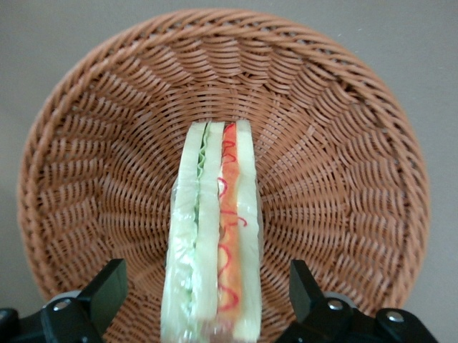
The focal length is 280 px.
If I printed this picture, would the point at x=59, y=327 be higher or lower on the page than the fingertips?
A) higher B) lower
B) lower
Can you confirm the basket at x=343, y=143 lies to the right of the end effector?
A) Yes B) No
A) Yes
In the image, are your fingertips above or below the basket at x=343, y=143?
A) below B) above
A) below
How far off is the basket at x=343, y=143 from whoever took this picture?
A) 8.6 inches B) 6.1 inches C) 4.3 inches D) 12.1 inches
A) 8.6 inches
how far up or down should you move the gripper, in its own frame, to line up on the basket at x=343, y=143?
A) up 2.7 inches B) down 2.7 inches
A) up 2.7 inches
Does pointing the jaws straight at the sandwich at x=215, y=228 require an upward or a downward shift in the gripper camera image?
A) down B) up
B) up
